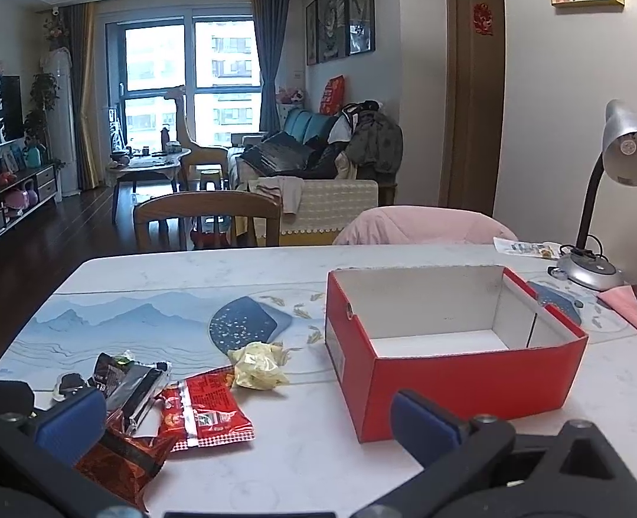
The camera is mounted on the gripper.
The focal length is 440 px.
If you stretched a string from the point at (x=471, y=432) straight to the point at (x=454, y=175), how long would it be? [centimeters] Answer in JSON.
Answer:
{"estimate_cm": 268}
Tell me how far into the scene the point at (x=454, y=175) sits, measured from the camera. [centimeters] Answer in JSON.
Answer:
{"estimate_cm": 258}
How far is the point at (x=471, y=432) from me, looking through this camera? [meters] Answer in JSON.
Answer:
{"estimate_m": 0.09}
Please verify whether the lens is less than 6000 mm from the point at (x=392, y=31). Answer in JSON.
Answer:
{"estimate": true}
